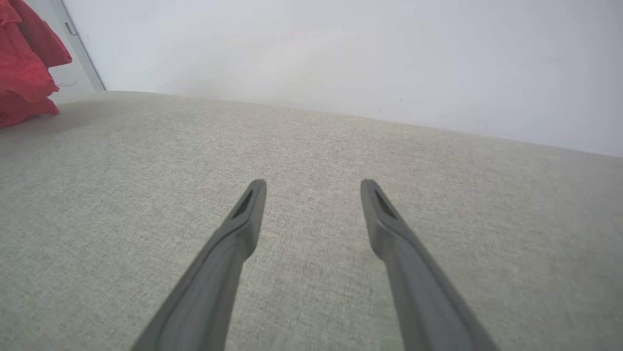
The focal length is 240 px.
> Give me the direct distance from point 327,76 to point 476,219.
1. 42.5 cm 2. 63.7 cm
1.
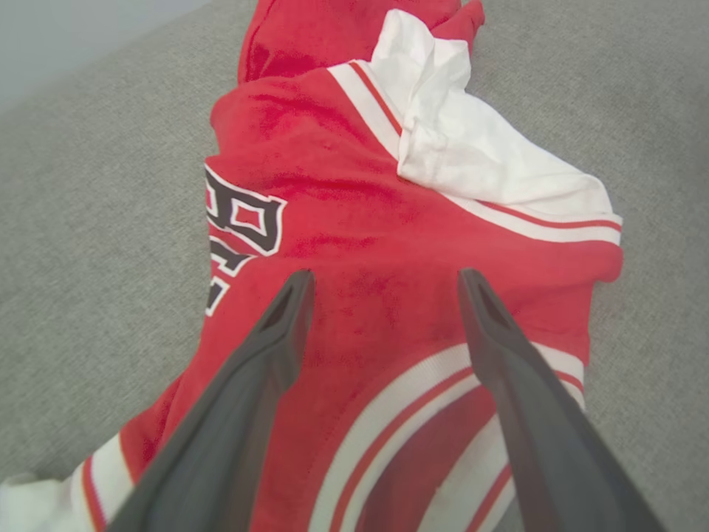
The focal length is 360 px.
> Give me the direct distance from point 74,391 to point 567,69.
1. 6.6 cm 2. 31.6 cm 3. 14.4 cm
2.
